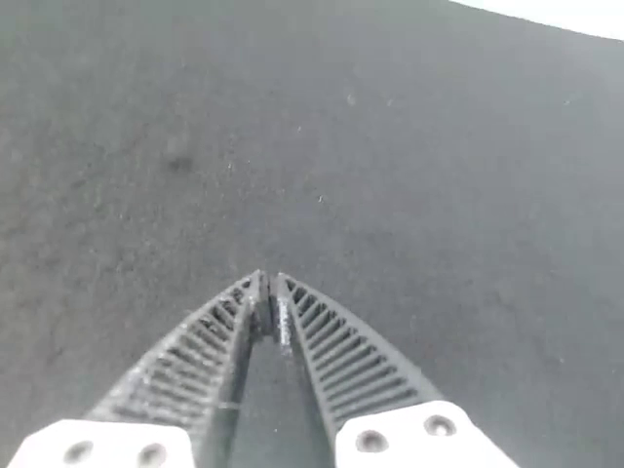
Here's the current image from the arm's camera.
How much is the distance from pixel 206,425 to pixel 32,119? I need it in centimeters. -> 18.4 centimeters.
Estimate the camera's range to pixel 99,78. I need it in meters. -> 0.226 meters.
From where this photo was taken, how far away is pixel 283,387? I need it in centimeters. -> 16.8 centimeters.
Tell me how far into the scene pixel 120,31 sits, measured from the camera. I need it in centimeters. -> 24.8 centimeters.
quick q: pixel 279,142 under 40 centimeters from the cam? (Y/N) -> Y.
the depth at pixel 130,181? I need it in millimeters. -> 199 millimeters.
